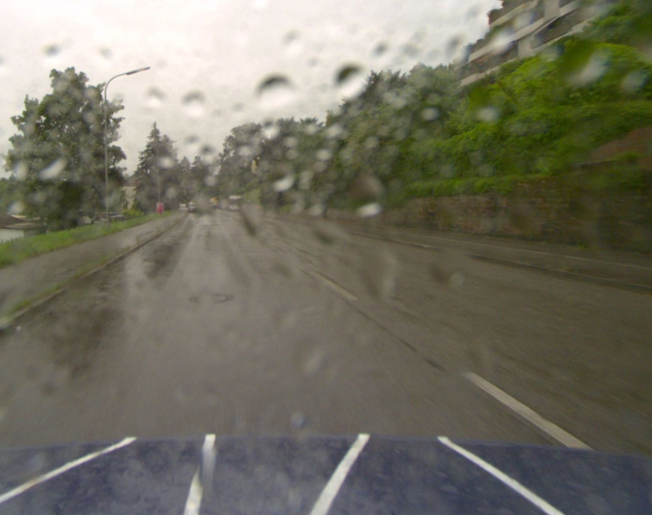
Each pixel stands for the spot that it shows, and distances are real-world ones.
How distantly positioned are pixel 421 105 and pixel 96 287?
20.6 meters

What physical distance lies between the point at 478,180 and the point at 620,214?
6297 mm

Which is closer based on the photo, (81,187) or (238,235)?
(238,235)

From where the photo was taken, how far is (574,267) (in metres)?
11.0

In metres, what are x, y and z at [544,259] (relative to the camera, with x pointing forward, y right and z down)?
(12.20, 4.77, -0.04)

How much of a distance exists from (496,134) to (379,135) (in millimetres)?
9296

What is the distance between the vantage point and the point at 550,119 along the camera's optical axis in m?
15.5

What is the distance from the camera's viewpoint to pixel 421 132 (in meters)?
23.9

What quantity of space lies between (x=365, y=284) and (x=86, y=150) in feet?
90.5

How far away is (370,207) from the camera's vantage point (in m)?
27.9

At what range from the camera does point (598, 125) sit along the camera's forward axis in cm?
1456

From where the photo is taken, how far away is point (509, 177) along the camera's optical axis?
1763 centimetres

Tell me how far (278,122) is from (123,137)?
120 ft

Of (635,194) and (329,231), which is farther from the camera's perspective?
(329,231)

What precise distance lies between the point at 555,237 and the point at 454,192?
18.2 feet

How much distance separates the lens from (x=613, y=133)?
14.7 m

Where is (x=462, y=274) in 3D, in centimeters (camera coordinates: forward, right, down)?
(1058, 264, 30)

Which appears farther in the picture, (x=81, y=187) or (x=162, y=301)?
(x=81, y=187)

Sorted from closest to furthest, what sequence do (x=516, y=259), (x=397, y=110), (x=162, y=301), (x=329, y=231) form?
(x=162, y=301) < (x=516, y=259) < (x=329, y=231) < (x=397, y=110)

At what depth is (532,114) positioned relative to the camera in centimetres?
1625

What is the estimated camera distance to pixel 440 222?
66.9ft

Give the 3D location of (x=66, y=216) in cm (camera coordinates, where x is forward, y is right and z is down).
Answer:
(2978, -1905, -283)

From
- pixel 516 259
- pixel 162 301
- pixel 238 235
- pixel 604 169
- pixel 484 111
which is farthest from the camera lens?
pixel 238 235
